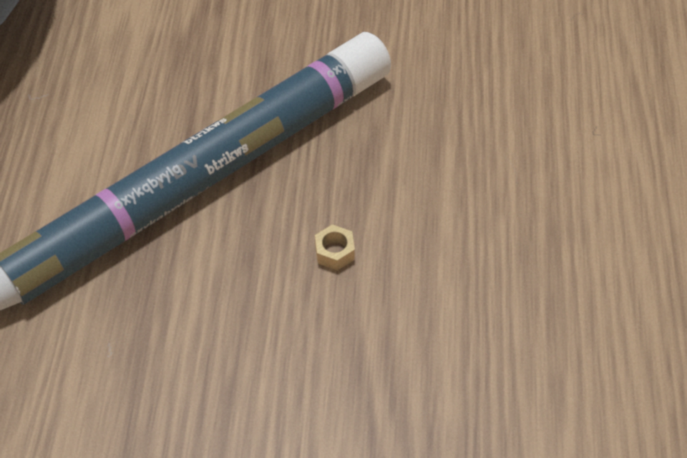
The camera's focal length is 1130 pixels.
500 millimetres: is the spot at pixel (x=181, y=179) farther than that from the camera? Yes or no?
No
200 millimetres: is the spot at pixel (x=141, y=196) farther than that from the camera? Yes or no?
Yes
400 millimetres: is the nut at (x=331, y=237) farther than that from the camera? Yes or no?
No
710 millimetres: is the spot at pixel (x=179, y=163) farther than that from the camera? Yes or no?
No
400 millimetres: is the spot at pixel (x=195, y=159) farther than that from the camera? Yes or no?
No
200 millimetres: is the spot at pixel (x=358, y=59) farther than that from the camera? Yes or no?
Yes
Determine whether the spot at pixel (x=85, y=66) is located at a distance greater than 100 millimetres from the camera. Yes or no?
Yes
